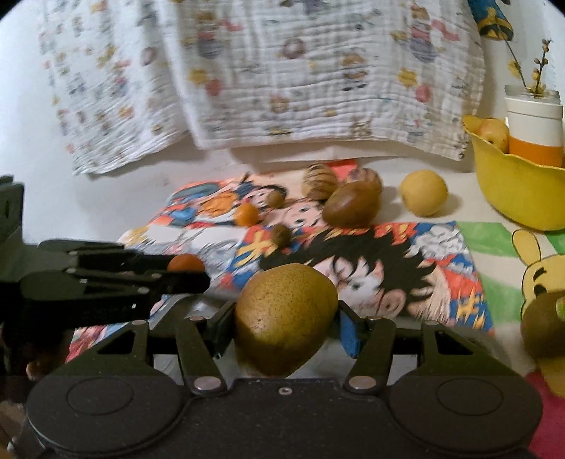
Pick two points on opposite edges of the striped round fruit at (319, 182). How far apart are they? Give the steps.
True size ≈ 5.1 cm
Endpoints: (314, 199), (326, 165)
Size in pixels = √((326 - 314)² + (199 - 165)²) = 36 px
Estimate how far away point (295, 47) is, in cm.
29.8
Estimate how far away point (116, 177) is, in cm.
58.5
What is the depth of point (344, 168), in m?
0.412
